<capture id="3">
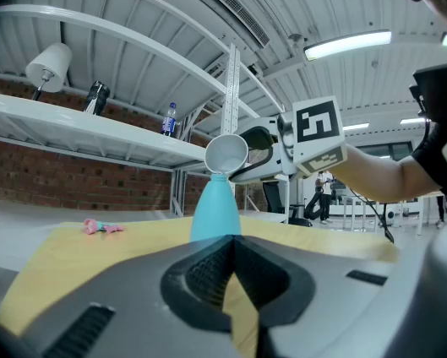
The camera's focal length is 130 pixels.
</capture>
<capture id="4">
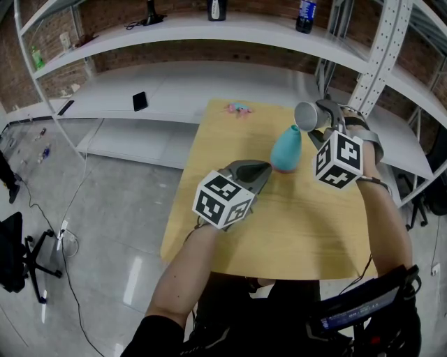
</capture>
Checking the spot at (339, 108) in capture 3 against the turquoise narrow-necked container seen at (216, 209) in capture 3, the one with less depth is the turquoise narrow-necked container seen at (216, 209) in capture 3.
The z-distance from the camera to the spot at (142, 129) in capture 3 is 36.4 centimeters.
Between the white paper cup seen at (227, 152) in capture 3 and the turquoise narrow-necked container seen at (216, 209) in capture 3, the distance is 11.6 centimeters.
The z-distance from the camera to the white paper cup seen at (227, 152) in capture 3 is 23.7 centimeters.
